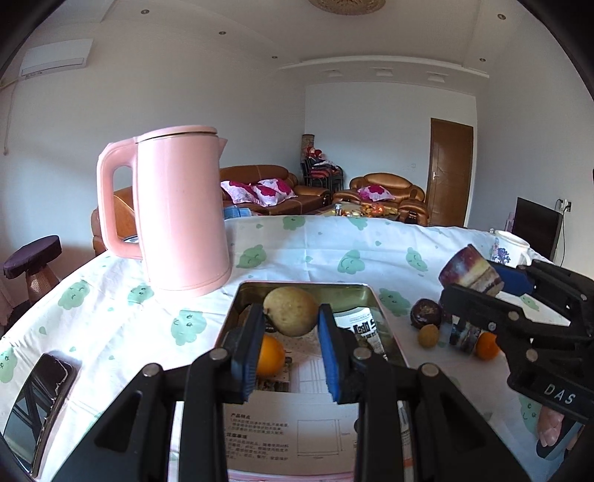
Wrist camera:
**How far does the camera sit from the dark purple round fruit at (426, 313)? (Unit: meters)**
The dark purple round fruit at (426, 313) is at a depth of 0.228 m.

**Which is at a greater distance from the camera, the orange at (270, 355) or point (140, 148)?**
Given the orange at (270, 355) and point (140, 148), the farther one from the lens is point (140, 148).

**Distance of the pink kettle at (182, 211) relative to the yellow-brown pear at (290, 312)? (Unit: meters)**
A string stretched from the yellow-brown pear at (290, 312) to the pink kettle at (182, 211) would measure 0.220 m.

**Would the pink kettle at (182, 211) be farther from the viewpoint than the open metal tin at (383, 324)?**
Yep

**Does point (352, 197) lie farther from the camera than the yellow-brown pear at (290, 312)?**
Yep

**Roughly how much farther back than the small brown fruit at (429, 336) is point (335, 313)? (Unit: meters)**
The range offset of point (335, 313) beyond the small brown fruit at (429, 336) is 0.065 m.

